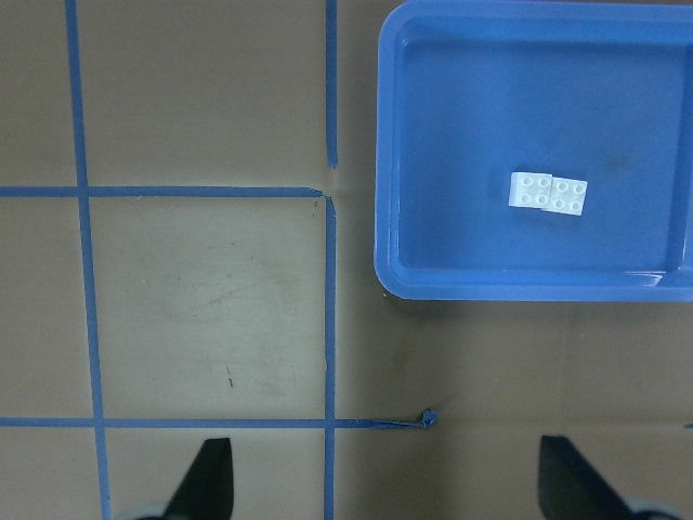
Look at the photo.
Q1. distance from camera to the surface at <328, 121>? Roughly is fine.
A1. 485 millimeters

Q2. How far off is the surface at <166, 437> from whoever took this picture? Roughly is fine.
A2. 531 millimeters

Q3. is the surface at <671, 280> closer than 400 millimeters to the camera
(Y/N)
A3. N

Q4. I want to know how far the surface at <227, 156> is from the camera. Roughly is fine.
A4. 490 millimeters

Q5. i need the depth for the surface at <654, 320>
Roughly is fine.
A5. 512 millimeters

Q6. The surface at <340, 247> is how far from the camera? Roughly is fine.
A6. 502 millimeters

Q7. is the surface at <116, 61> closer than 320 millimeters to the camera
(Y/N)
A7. N

